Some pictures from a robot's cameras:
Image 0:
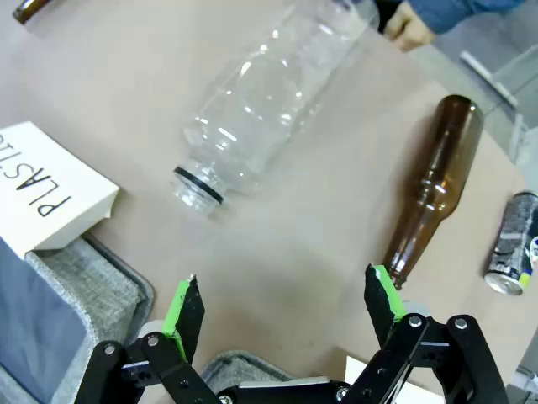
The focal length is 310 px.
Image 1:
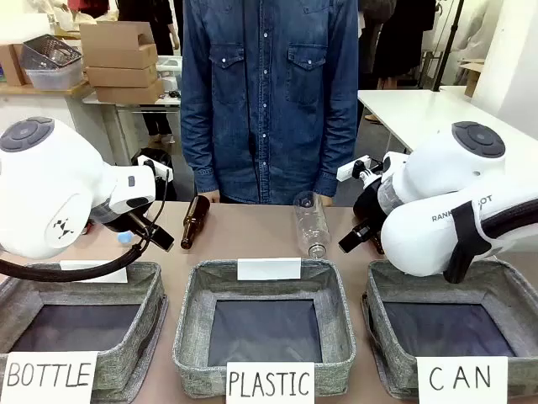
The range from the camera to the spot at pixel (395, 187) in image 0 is 242 mm.
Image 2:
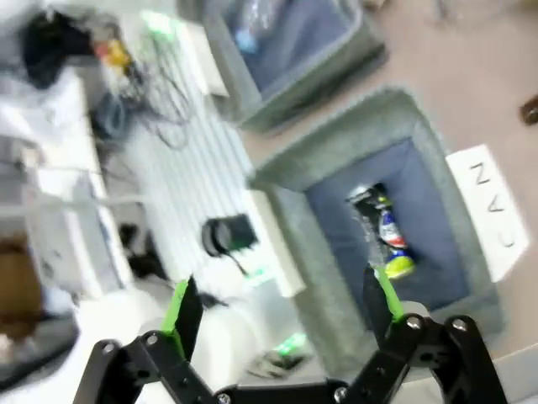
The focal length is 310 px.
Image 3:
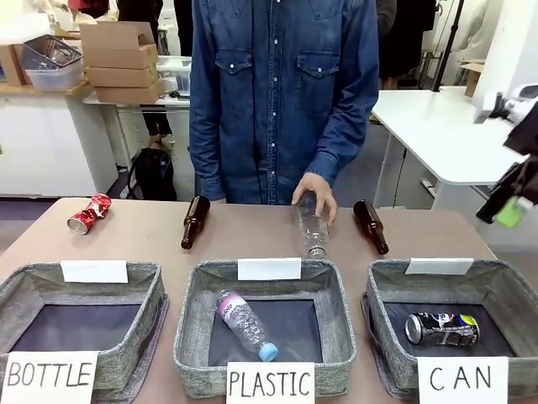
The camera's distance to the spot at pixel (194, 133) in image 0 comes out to 242 mm.
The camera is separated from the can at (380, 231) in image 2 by 329 mm.
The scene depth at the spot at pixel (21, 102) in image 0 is 259 mm.
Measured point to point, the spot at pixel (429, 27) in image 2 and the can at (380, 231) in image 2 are 281 mm apart.
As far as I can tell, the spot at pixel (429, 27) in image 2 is 313 mm from the camera.
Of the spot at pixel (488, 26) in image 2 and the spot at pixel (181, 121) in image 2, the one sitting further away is the spot at pixel (181, 121) in image 2.
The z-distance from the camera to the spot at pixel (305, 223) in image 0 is 242 mm.
